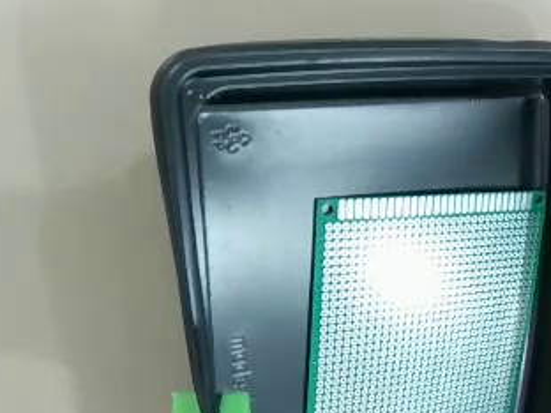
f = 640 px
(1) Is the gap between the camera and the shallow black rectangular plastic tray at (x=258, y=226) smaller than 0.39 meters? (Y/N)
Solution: Y.
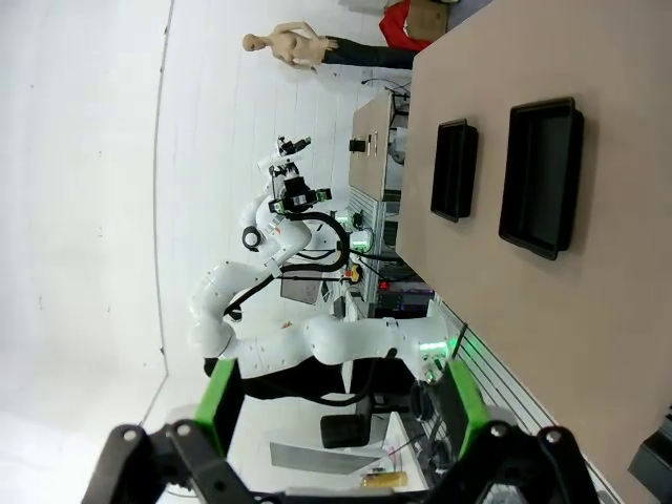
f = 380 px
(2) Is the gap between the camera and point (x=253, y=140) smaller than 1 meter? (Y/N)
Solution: N.
